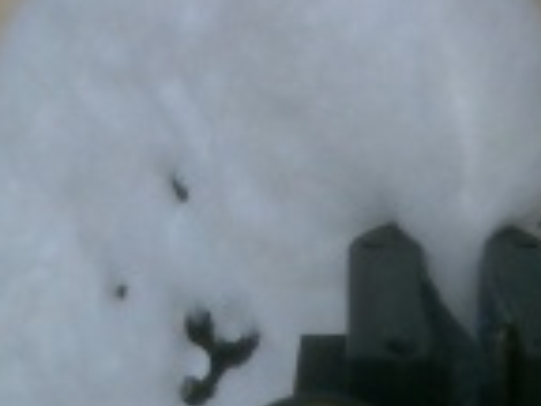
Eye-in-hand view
Which of the point at (505, 355) or the point at (490, 148) is the shorter distance from the camera? Use a full sentence.

Comparing the point at (505, 355) with the point at (490, 148), the nearer to the camera is the point at (505, 355).

Can you tell how far the point at (336, 216) is from the camera? I need it in cm. Use a full sentence.

The distance from the camera to the point at (336, 216) is 12.4 cm.

The point at (381, 182) — depth? I need it in cm. Use a full sentence.

From the lens, the point at (381, 182) is about 11.8 cm away.

